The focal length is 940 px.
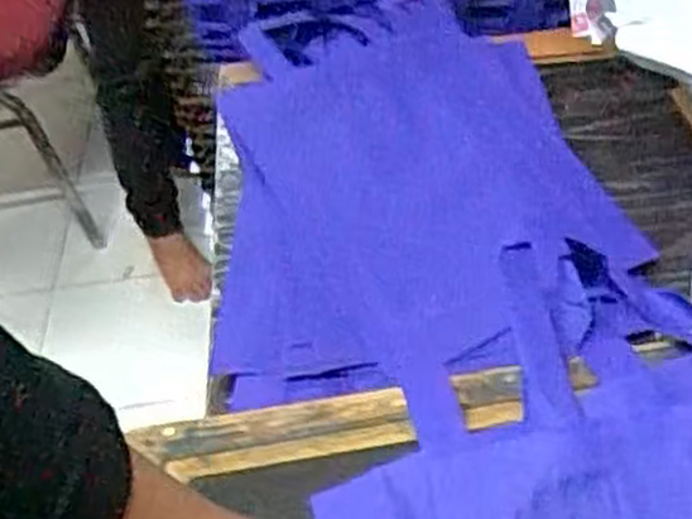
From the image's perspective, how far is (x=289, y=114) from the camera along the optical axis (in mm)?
939

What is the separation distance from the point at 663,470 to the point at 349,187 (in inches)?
19.62

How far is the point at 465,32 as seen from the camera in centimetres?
94.2

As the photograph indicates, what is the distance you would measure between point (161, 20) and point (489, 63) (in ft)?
1.723

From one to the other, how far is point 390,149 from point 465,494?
481mm

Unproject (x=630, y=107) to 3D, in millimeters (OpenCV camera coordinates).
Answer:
(285, -151, 899)

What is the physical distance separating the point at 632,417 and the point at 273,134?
556 mm

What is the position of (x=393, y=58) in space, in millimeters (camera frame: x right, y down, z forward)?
(49, -202, 934)

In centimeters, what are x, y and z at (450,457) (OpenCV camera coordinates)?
(5.4, 10.0, 48.0)

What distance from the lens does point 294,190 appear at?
0.910m

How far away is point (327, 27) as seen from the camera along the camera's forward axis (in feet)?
3.317

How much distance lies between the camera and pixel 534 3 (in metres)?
1.120

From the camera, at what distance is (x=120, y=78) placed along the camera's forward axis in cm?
181.4

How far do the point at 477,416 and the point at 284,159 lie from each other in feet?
1.535

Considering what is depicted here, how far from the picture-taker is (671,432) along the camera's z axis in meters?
0.464

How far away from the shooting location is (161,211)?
1868 millimetres

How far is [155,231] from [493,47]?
1.101 meters

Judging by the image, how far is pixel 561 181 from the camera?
807 millimetres
